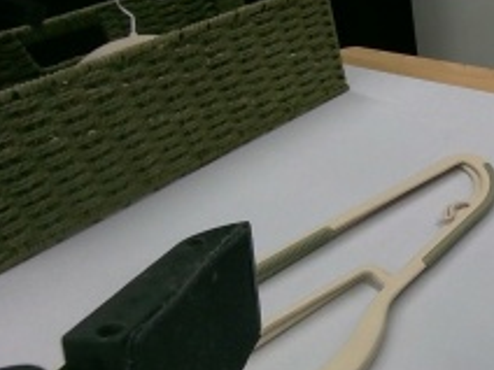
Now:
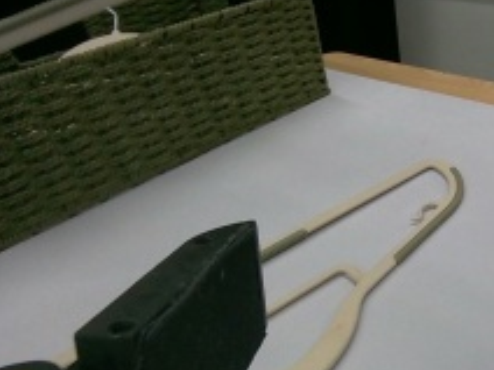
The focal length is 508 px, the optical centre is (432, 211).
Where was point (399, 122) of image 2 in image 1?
[420, 117]
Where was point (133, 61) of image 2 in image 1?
[151, 64]
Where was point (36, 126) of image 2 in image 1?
[56, 133]
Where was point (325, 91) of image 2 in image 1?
[343, 88]
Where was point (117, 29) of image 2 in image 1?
[135, 31]
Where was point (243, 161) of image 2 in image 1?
[263, 162]
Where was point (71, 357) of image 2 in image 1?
hidden
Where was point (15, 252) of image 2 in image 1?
[41, 260]
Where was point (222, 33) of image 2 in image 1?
[238, 33]
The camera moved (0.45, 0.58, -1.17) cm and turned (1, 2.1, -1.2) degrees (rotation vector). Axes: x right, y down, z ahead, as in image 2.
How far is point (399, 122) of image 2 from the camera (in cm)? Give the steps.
Same point in image 1: (420, 117)
Lens distortion: small
Corrected for the turn = (420, 117) rotated by (-1, -2.1, 1.2) degrees = (403, 126)
Parallax in x = 403 − 399 = 4 px, too small to triangulate
Estimated depth ≈ 51.3 cm
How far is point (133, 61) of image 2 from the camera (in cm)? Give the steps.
Same point in image 1: (151, 64)
Lens distortion: small
Corrected for the turn = (151, 64) rotated by (-1, -2.1, 1.2) degrees = (131, 64)
Parallax in y = 64 − 61 = 3 px, too small to triangulate
Estimated depth ≈ 42.4 cm
